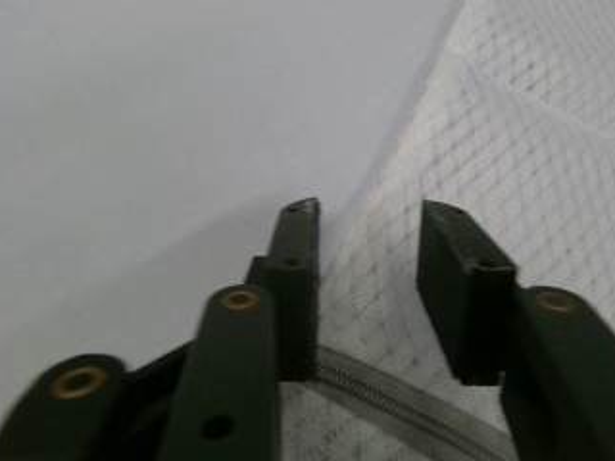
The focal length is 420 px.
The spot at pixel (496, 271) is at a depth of 7.1 cm.
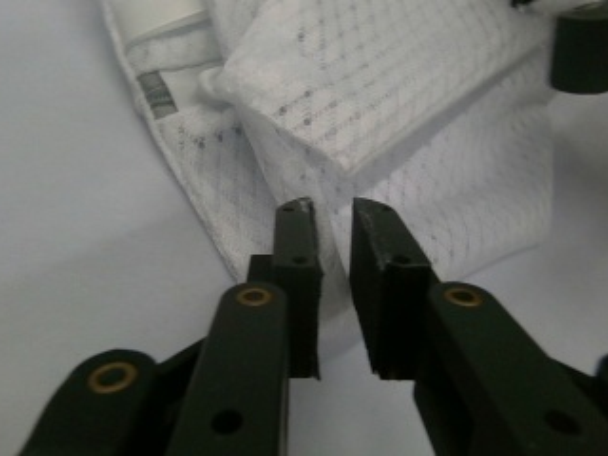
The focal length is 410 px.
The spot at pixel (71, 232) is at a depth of 10.5 cm.
